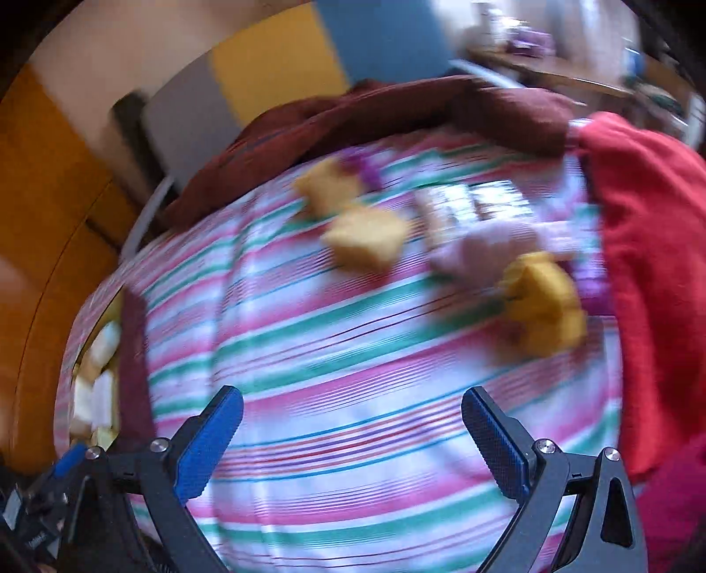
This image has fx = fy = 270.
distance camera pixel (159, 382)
From the look of it, pixel (159, 382) is 26.4 centimetres from the camera.
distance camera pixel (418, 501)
From the look of it, pixel (418, 501) is 14.3 centimetres from the camera.
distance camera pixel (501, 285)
From the look of it, pixel (501, 285) is 18.1 centimetres from the camera.
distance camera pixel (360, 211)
From the look of it, pixel (360, 211) is 24.7 centimetres from the camera.
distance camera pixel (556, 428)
From the look of it, pixel (556, 428) is 13.4 centimetres from the camera.
